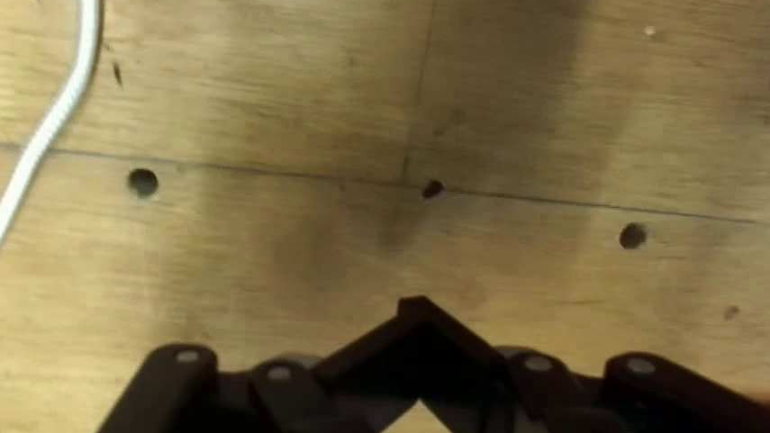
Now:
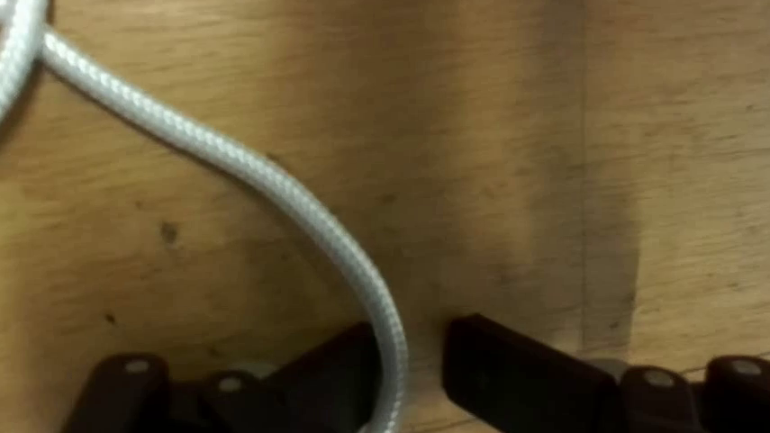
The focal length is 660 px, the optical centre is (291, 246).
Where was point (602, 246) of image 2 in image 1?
[443, 60]
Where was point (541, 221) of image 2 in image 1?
[395, 21]
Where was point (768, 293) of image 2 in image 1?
[580, 149]
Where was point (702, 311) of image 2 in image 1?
[518, 146]
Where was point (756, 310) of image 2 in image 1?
[566, 160]
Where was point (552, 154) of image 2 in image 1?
out of view
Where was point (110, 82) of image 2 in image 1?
out of view
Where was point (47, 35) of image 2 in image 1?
out of view
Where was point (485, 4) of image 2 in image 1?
out of view
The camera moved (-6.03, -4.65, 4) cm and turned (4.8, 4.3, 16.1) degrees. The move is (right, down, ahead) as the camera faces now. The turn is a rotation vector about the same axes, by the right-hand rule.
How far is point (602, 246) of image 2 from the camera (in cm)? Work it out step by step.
Match in image 1: (443, 60)
Lens distortion: small
Corrected for the turn = (443, 60) rotated by (-4.8, -4.3, -16.1) degrees = (342, 93)
Disparity in x = 342 - 602 = -260 px
Pixels from centre = 342 - 291 = 51 px
Depth = (focal length * move right - pixels from centre * move ahead) / disparity = (660 * (-6.03) - 51 * 4) / (-260) = (-3979.8 - 204) / (-260) = -4183.8 / (-260) = 16.1 cm
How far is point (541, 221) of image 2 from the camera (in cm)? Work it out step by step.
Match in image 1: (395, 21)
Lens distortion: small
Corrected for the turn = (395, 21) rotated by (-4.8, -4.3, -16.1) degrees = (287, 69)
Disparity in x = 287 - 541 = -254 px
Pixels from centre = 287 - 291 = -4 px
Depth = (focal length * move right - pixels from centre * move ahead) / disparity = (660 * (-6.03) - (-4) * 4) / (-254) = (-3979.8 - (-16)) / (-254) = -3963.8 / (-254) = 15.6 cm
